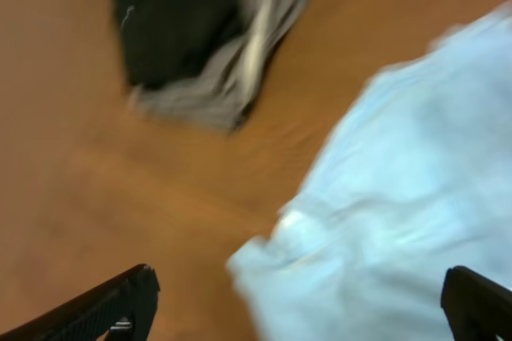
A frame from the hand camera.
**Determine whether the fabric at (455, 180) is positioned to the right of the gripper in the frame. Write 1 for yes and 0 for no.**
1

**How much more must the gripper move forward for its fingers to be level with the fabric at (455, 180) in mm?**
192 millimetres

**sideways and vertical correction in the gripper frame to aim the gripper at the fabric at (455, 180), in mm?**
right 148 millimetres; down 60 millimetres

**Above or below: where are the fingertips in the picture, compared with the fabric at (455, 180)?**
below

